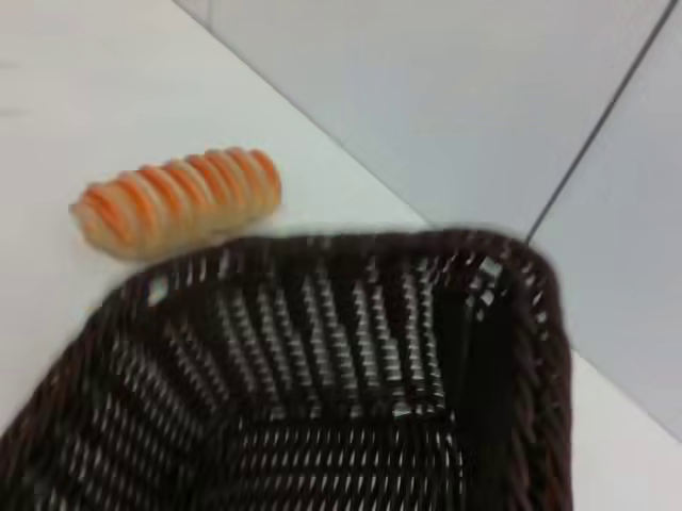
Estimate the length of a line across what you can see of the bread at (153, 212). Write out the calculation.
Actual size ≈ 14.1 cm
Opposite edges: (82, 233), (280, 176)
Apparent size = sqrt((280 - 82)^2 + (233 - 176)^2) = 206 px
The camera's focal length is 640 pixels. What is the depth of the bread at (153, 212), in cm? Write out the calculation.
Depth = focal length * actual size / apparent size = 640 * 14.1 / 206 = 43.8 cm
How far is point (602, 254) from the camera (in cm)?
41.5
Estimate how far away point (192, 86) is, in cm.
57.9
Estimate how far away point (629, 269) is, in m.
0.407
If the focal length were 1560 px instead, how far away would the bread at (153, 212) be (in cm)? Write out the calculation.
Depth = focal length * actual size / apparent size = 1560 * 14.1 / 206 = 106.8 cm
